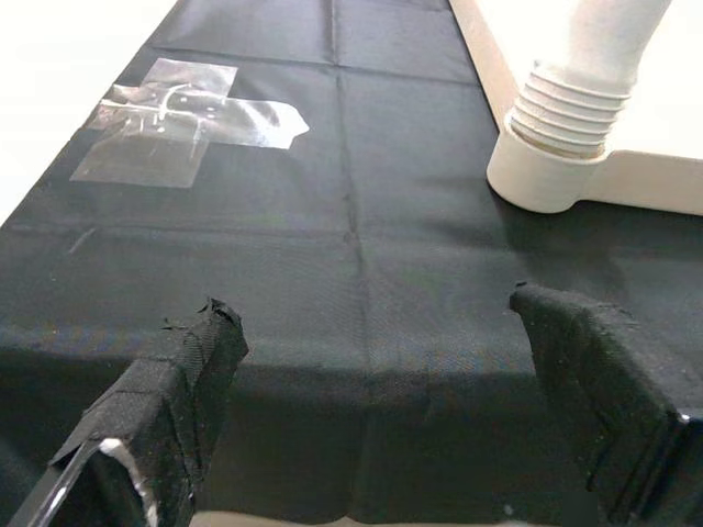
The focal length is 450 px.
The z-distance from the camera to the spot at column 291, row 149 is 269 mm.
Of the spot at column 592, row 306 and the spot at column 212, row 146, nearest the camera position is the spot at column 592, row 306.
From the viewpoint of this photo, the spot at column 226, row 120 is 282 mm away.
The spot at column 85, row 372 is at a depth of 159 mm.
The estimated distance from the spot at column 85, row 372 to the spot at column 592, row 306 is 165 mm.
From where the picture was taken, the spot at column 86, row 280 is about 181 mm away.
